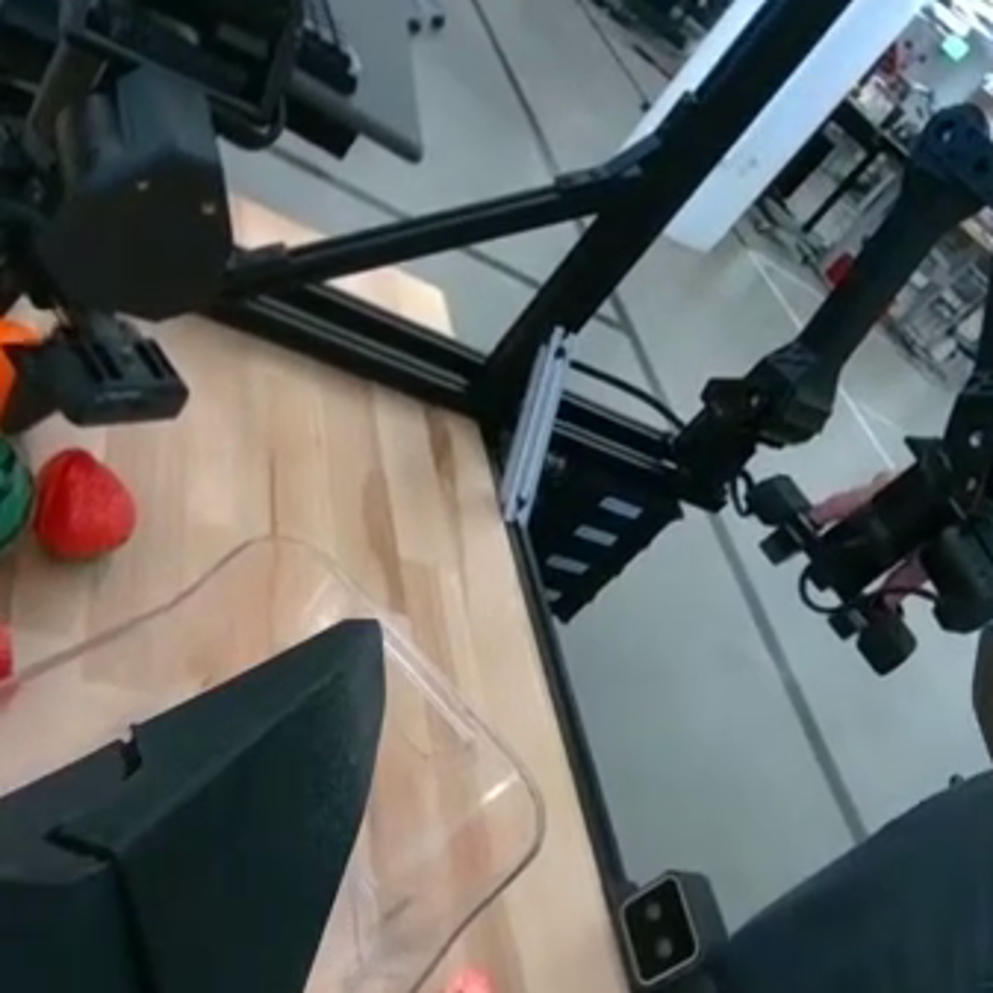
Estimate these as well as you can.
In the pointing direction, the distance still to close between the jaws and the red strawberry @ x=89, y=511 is 31.0 cm.
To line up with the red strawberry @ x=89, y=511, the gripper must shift left.
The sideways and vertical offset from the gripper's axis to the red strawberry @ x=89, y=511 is 24.4 cm left and 10.0 cm down.
